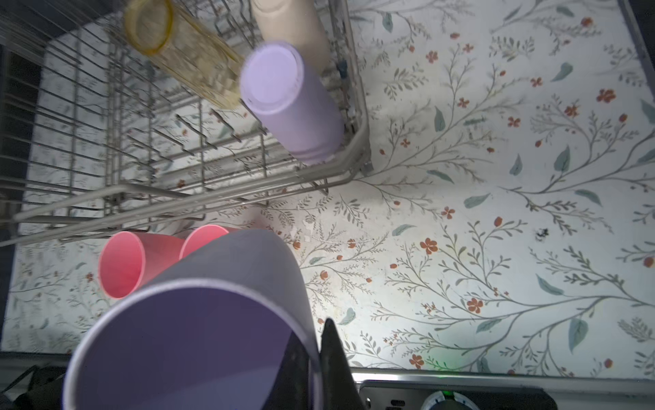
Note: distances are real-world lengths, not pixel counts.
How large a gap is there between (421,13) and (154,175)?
20.66 inches

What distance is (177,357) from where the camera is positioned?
4.26 inches

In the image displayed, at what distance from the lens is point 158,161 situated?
0.439m

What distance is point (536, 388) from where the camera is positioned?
0.243 m

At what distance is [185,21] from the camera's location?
247 mm

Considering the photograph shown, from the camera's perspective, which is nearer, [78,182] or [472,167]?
[472,167]

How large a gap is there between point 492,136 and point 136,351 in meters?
0.382

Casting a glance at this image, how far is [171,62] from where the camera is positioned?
0.807 feet

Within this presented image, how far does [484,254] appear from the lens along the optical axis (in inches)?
10.85

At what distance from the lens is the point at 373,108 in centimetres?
34.1

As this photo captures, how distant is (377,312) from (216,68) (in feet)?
1.176

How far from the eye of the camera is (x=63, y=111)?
0.552 meters

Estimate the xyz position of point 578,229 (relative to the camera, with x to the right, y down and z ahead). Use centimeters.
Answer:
(29.2, 3.0, 25.5)

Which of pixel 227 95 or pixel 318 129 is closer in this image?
pixel 318 129

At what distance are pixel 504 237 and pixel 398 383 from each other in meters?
0.206

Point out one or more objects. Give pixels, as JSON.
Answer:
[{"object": "dish rack", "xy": [360, 120]}]

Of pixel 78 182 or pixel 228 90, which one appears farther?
pixel 78 182

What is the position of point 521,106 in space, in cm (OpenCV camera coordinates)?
(25.9, -11.0, 28.8)
